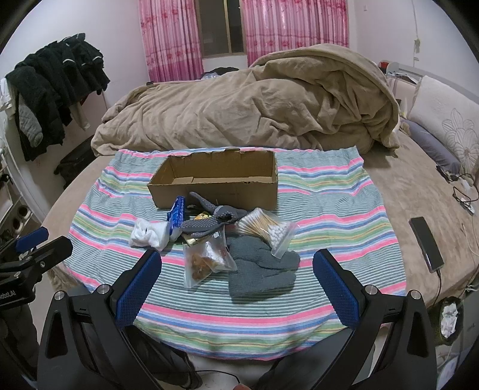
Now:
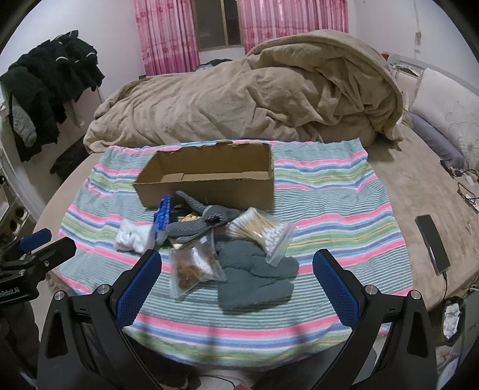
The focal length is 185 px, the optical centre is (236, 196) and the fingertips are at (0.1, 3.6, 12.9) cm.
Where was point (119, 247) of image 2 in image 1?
[134, 243]
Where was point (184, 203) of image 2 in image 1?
[197, 203]
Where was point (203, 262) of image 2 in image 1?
[216, 254]
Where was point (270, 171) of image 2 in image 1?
[274, 176]
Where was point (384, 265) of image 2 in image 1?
[378, 261]
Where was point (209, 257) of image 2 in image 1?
[222, 250]
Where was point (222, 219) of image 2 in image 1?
[234, 216]
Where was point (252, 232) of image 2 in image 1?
[258, 229]
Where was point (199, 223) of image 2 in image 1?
[211, 221]
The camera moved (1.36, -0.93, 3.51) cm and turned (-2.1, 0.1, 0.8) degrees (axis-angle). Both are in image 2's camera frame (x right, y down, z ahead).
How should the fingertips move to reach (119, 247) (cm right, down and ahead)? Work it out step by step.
In image 1: (134, 243)
Lens distortion: too large to triangulate
Estimated depth: about 26.5 cm
Right of the camera: about -20.4 cm
Down from the camera: about 8.8 cm
From the fingertips = (right, down, depth) - fingertips = (-20.4, 8.8, 26.5) - (0.1, 3.6, 12.9) = (-20.5, 5.2, 13.6) cm
Would the fingertips close on that exact spot? no
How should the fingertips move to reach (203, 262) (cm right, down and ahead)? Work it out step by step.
In image 1: (216, 254)
Lens distortion: too large to triangulate
Estimated depth: about 21.6 cm
Right of the camera: about -4.1 cm
Down from the camera: about 8.2 cm
From the fingertips = (right, down, depth) - fingertips = (-4.1, 8.2, 21.6) - (0.1, 3.6, 12.9) = (-4.2, 4.6, 8.7) cm
Would the fingertips close on that exact spot? no
